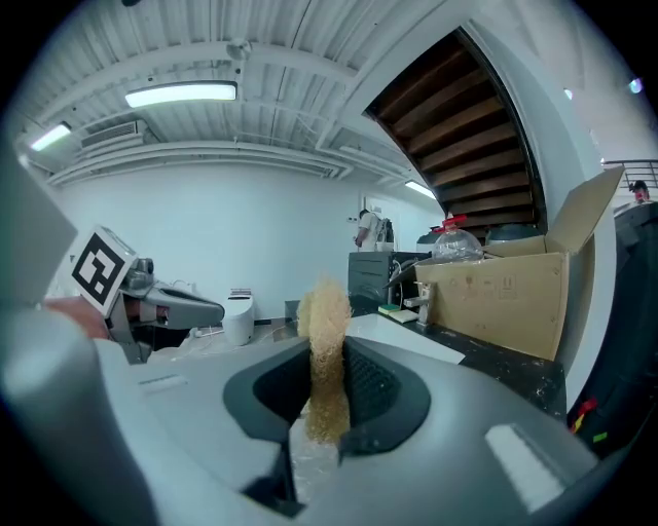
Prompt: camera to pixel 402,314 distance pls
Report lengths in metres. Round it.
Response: 0.6m

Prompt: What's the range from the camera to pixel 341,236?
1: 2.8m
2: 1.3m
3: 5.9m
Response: 1

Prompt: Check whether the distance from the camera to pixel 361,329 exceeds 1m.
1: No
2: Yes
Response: 1

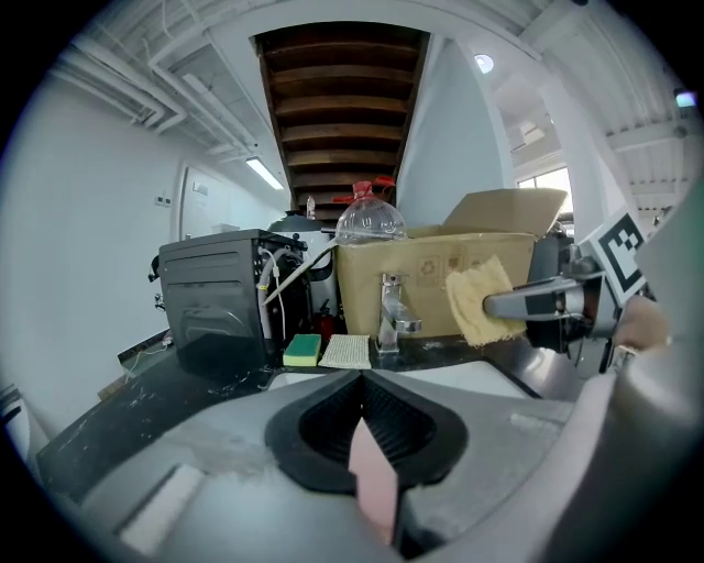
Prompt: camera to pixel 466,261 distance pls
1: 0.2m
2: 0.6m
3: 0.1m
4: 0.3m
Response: 4

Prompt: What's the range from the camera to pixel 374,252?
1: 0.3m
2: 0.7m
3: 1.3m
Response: 1

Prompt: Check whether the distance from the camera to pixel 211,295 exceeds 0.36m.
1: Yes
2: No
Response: 1

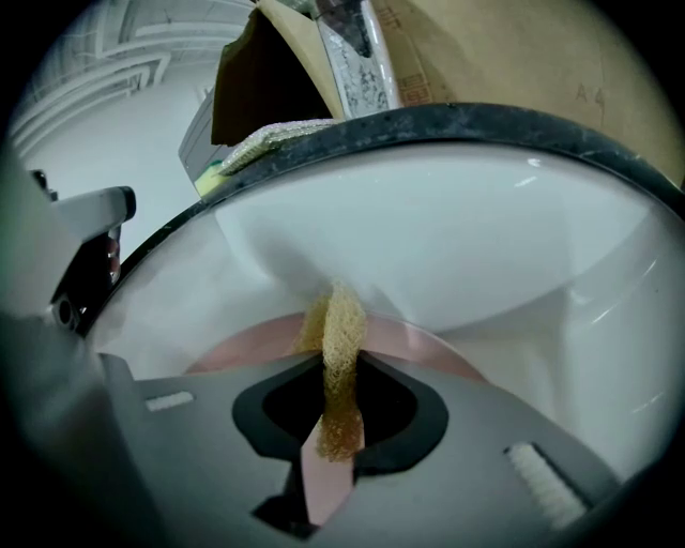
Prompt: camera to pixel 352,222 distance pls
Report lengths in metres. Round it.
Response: 0.1m

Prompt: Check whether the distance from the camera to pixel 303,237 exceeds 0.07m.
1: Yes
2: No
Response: 1

